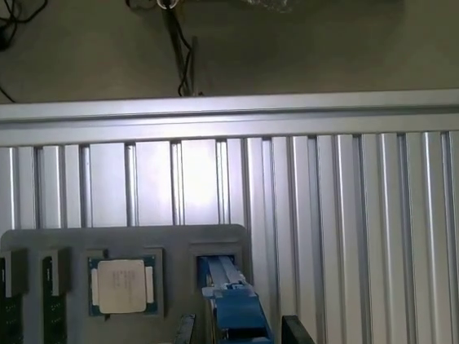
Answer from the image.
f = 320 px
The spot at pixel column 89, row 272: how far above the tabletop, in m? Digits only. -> 0.016
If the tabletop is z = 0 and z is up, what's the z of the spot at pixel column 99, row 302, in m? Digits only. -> 0.020
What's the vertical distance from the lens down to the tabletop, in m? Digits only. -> 0.277
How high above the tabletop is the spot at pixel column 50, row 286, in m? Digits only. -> 0.028
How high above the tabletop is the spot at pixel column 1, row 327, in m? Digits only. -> 0.028
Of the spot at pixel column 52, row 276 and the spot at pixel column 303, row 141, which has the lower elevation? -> spot at pixel column 303, row 141
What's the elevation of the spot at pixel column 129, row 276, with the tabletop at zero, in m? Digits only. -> 0.021
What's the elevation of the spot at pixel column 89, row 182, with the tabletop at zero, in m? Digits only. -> 0.000
